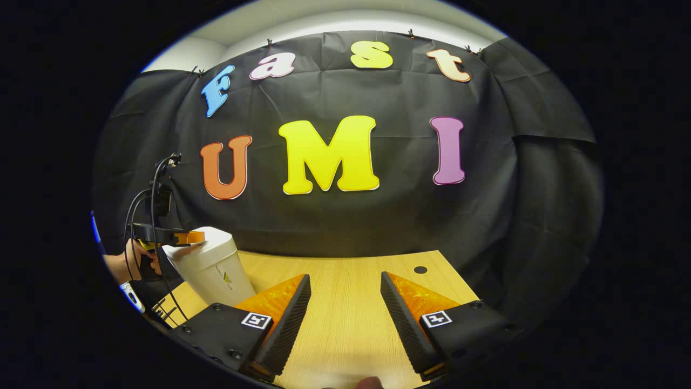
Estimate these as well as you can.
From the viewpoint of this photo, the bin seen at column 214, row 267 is 0.31 m away.
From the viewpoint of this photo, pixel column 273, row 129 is 0.59 m away.
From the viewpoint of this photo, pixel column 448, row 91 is 0.52 m away.
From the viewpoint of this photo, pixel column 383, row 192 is 0.63 m away.
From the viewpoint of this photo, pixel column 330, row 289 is 0.54 m away.
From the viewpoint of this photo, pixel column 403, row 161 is 0.60 m away.
